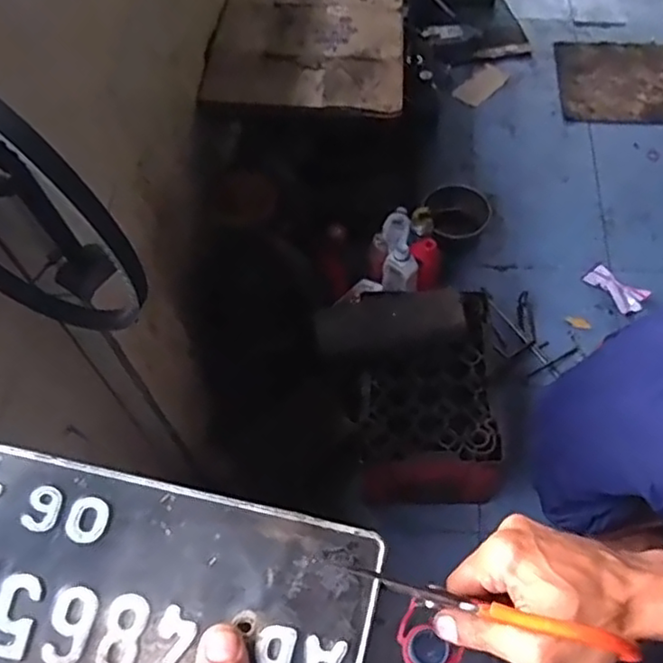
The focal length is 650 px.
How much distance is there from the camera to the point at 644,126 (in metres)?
2.298

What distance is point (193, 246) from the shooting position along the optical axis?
141.3 cm

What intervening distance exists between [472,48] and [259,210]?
1.561m

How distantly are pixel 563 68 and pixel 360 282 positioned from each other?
135.3 cm

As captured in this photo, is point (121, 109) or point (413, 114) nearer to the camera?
point (121, 109)

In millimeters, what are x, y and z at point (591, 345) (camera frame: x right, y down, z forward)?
(752, 43, 1820)

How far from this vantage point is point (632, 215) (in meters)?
2.103

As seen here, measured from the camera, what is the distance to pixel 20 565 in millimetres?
332

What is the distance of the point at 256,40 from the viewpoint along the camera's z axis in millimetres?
1778

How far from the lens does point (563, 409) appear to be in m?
1.218

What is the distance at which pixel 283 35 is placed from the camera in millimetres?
1778

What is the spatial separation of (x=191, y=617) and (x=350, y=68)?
1.591 metres

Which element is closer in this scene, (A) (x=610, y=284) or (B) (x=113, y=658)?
(B) (x=113, y=658)

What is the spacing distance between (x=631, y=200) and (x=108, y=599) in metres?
2.189

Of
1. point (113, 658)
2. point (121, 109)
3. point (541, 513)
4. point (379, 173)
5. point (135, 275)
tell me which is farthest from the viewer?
point (379, 173)

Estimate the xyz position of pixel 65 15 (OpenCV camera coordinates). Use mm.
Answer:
(-410, -487, 1104)

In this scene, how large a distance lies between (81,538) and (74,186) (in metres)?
0.345

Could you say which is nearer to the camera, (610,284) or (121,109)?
(121,109)

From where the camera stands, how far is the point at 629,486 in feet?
3.727

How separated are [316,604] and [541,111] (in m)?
2.429

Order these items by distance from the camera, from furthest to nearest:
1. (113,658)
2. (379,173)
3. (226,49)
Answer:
(379,173)
(226,49)
(113,658)

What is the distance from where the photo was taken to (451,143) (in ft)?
7.460

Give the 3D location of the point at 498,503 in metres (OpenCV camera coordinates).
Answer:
(0.414, 0.428, 1.545)
